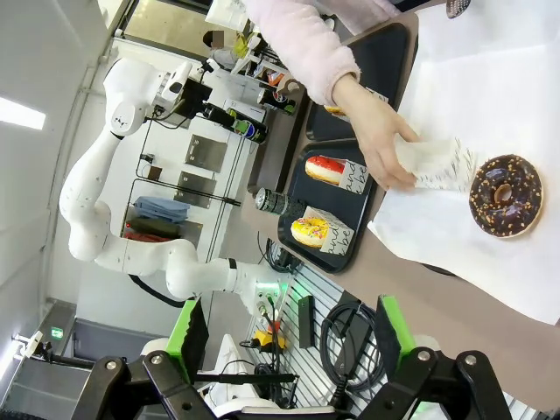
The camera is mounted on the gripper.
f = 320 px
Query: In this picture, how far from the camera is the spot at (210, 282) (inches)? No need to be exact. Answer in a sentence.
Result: The estimated depth of the spot at (210, 282) from the camera is 39 in.
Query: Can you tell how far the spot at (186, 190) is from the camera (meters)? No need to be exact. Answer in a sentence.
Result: Looking through the camera, the spot at (186, 190) is about 4.33 m away.
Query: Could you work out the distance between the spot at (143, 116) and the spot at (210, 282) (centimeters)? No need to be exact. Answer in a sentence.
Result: A straight line from the spot at (143, 116) to the spot at (210, 282) would be 56 cm long.
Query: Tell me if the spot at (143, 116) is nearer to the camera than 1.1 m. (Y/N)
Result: Y
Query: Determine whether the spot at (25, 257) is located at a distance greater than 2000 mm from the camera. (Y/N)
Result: Y
